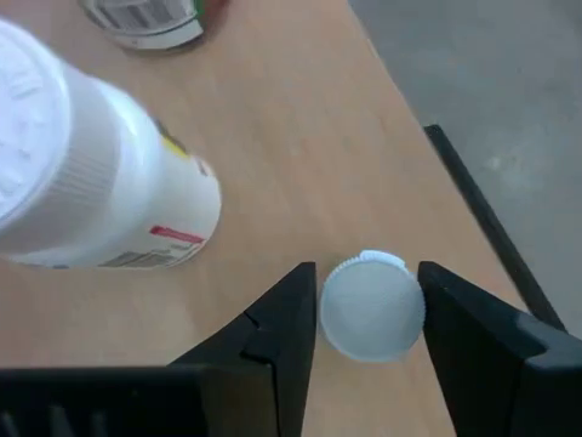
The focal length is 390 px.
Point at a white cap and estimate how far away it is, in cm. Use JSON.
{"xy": [34, 119], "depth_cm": 6.9}
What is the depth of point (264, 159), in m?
0.163
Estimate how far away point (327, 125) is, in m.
0.166
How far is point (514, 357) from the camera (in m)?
0.062
